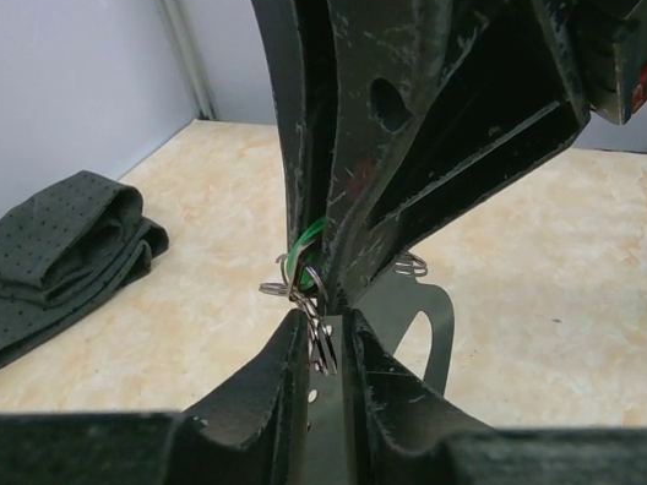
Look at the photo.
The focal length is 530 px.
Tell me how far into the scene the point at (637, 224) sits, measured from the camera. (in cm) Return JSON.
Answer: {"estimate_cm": 51.7}
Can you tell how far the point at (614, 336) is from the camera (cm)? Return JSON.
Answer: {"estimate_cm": 42.1}
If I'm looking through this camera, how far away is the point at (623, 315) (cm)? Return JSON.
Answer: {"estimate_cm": 43.6}
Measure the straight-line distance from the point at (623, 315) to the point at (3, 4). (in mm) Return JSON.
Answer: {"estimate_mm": 750}
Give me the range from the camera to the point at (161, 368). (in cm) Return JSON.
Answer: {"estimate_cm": 48.4}
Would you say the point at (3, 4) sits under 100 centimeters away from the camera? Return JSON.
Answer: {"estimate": true}
